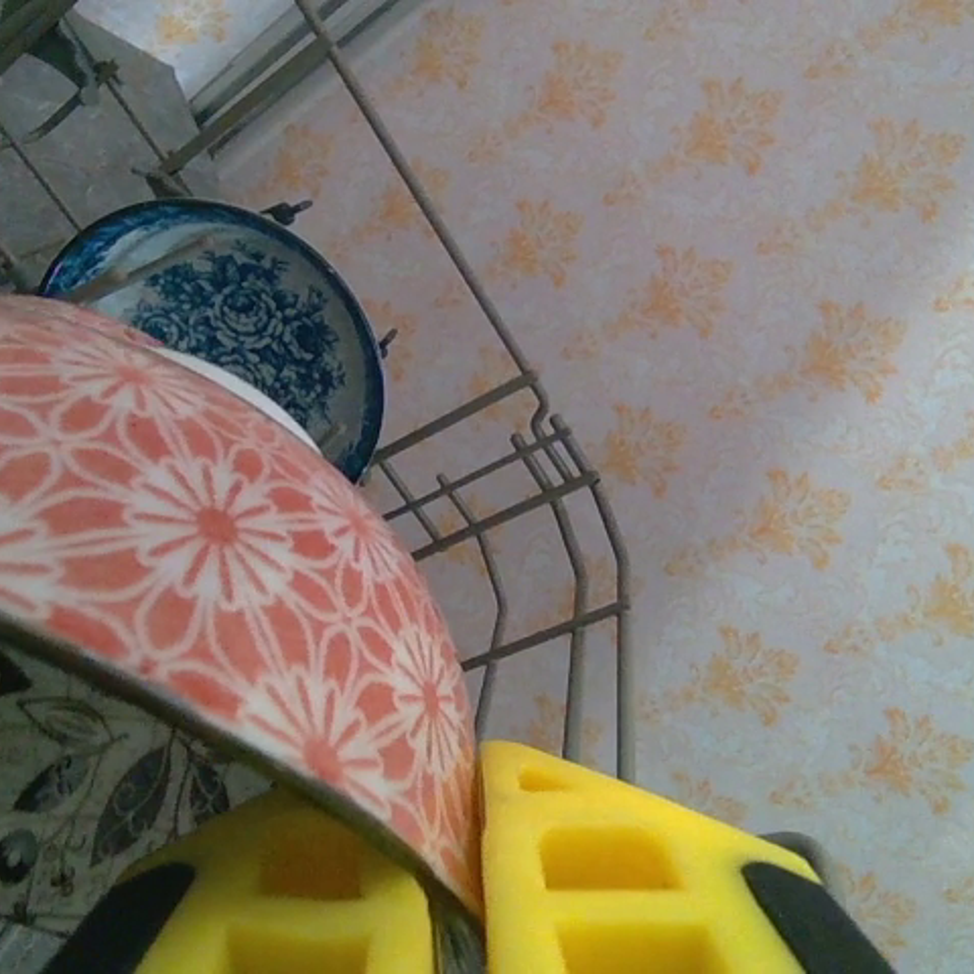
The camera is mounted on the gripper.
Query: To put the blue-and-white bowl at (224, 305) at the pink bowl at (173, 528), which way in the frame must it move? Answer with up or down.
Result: down
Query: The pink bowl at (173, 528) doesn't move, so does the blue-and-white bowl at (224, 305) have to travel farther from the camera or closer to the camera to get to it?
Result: closer
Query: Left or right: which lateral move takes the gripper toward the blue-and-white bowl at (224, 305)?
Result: left
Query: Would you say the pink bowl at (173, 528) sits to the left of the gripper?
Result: Yes.
